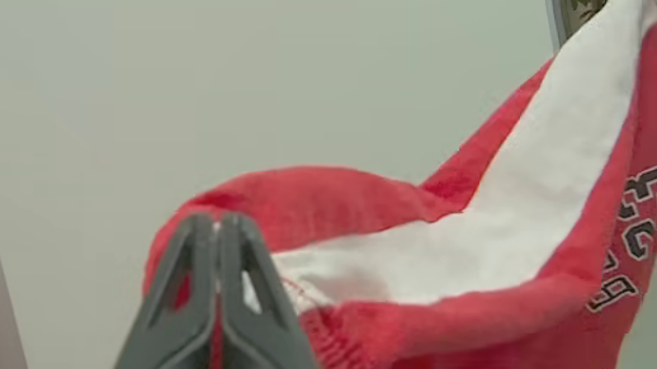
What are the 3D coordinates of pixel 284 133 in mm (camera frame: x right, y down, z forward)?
(-44, -52, 628)

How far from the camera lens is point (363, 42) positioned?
723 millimetres

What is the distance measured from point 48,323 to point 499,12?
74.4cm

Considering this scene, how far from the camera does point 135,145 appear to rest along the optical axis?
0.505 m

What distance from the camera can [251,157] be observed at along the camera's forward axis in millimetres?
597

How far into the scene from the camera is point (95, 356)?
1.493 feet

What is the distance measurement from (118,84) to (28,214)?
0.444ft

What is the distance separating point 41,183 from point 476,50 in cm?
62.5

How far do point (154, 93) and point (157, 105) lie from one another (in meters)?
0.011

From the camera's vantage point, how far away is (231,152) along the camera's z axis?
58.1 centimetres

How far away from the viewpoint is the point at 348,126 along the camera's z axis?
0.698 m

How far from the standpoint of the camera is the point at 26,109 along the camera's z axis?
440mm

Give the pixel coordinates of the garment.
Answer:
[486, 362]

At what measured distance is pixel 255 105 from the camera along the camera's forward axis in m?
0.604

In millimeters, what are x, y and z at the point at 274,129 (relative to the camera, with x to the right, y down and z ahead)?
(-53, -55, 621)
